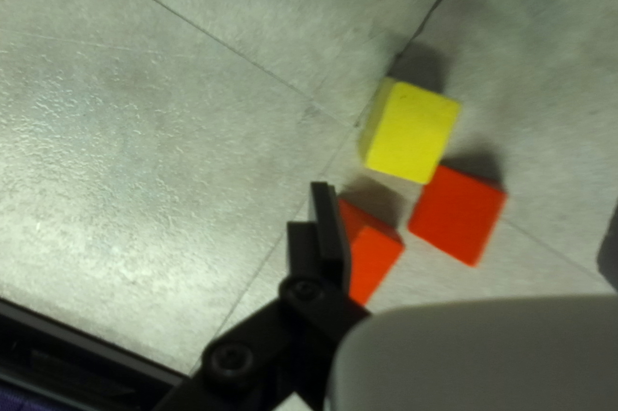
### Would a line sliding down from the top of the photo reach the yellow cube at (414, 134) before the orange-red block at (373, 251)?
yes

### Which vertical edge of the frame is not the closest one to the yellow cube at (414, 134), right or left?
left

